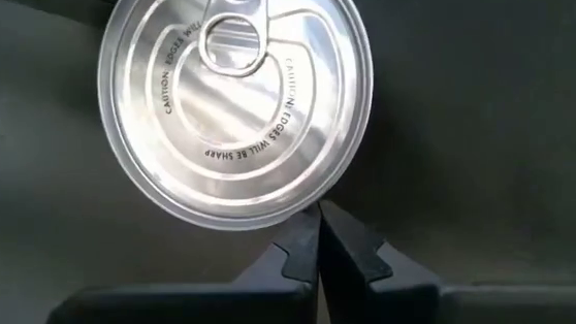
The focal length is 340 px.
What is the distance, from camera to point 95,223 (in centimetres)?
16.3

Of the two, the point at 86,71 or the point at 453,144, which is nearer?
the point at 453,144

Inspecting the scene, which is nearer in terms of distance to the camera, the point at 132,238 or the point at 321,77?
the point at 321,77

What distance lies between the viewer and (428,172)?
12.2cm

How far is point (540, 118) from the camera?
111 millimetres

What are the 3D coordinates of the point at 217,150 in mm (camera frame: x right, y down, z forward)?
(-23, -4, 109)

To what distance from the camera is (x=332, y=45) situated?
0.331 ft

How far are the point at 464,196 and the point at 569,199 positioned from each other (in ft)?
0.10

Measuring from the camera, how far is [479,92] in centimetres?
11.5

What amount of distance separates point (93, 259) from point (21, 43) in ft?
0.37

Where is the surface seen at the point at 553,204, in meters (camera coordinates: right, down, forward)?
(0.089, 0.014, 0.113)

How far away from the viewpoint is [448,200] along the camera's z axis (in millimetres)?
121

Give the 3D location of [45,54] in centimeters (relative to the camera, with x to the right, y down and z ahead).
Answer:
(-11.7, -5.2, 16.0)

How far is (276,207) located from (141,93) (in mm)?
58

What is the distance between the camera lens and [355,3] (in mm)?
122

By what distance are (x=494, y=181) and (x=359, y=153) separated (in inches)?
1.86

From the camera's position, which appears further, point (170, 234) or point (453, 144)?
point (170, 234)

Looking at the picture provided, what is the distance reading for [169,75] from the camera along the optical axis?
0.11 meters

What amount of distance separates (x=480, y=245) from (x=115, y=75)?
13.9 centimetres

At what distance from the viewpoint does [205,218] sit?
110 mm

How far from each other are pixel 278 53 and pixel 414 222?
78 mm
